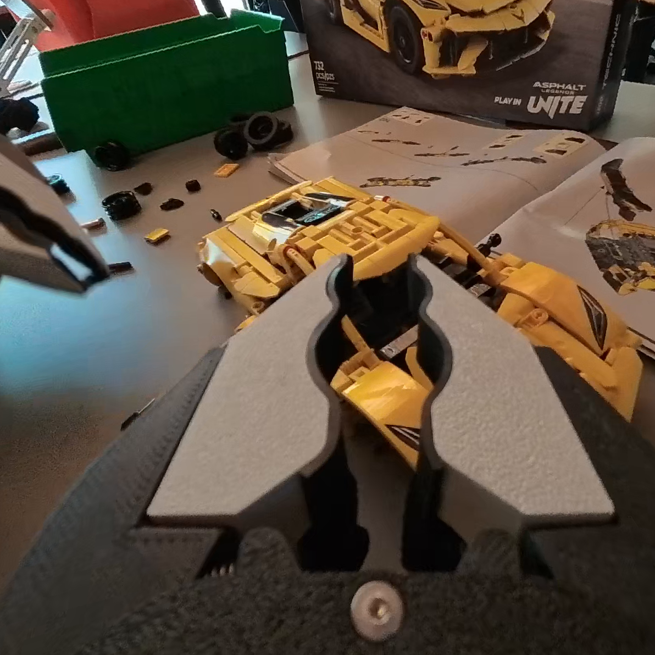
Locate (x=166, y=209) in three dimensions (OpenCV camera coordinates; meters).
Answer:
(-0.150, -0.115, 0.445)

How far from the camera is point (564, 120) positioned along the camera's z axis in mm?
396

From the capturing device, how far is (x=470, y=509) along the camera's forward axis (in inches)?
2.67

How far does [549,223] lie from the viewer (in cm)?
28.0

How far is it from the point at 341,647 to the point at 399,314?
17.1cm

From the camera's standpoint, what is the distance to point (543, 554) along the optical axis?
0.058 m

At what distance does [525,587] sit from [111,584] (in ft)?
0.167

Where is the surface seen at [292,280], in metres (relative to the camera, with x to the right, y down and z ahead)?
(-0.017, -0.026, 0.242)

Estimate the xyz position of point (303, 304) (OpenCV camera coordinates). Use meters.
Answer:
(-0.005, -0.006, 0.110)

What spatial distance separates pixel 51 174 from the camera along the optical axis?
58.1 centimetres

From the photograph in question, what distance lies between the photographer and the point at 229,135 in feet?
1.610

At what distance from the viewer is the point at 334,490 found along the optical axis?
201 mm

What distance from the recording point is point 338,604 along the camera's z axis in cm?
5.2

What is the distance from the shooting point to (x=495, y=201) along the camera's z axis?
1.013 ft
